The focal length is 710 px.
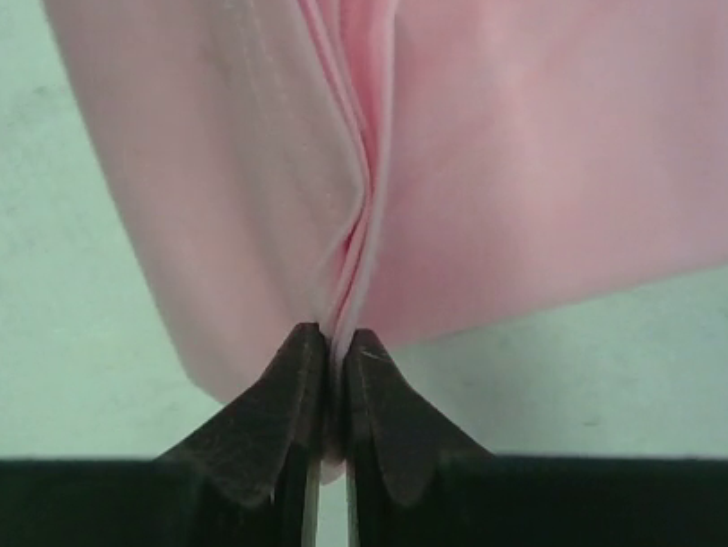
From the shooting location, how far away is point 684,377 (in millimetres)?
215

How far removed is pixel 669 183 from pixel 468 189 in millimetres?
58

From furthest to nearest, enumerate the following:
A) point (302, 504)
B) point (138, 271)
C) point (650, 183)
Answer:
1. point (138, 271)
2. point (650, 183)
3. point (302, 504)

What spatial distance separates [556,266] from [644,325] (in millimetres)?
32

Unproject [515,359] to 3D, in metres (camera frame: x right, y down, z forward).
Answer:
(0.046, 0.026, 0.219)

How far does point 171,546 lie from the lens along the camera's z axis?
1.33 inches

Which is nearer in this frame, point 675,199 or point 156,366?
point 675,199

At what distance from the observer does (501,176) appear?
20.3cm

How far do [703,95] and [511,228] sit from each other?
63 mm

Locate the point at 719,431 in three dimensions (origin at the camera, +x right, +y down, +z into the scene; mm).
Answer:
(109, 48, 218)

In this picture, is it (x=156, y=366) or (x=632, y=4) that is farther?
(x=156, y=366)

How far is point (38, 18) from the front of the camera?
8.19 inches

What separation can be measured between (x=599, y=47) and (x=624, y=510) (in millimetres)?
184

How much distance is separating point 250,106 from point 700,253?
13.6 centimetres

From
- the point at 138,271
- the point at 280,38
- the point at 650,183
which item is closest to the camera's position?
the point at 280,38

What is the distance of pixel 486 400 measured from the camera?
223 millimetres

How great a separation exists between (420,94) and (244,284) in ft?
0.247

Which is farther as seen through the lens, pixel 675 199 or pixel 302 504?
pixel 675 199

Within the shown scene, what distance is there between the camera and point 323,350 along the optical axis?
13.2cm

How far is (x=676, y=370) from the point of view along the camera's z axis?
0.704 ft

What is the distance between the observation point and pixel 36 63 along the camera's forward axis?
211mm

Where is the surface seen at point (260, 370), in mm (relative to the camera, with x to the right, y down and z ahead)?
(-31, 29, 216)

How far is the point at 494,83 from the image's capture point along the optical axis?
0.196 m
